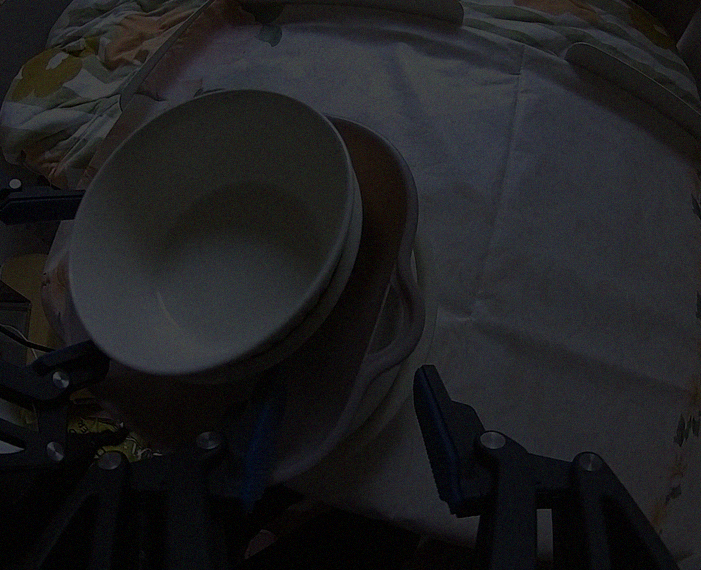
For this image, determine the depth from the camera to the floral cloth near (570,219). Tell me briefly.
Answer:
Around 0.180 metres.
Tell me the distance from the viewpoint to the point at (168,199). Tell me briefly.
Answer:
Depth: 0.142 metres.
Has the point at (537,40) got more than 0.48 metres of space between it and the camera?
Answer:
No
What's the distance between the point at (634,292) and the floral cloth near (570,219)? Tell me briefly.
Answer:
Looks like 0.065 metres.
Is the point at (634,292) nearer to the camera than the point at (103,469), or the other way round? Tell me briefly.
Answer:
The point at (103,469) is nearer the lens.
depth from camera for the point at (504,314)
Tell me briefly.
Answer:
0.172 metres from the camera.
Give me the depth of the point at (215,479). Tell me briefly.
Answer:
Estimated at 0.067 metres.
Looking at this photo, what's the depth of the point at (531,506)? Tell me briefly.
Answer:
Roughly 0.053 metres from the viewpoint.
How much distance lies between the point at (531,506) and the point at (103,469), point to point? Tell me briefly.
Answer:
It comes to 0.100 metres.
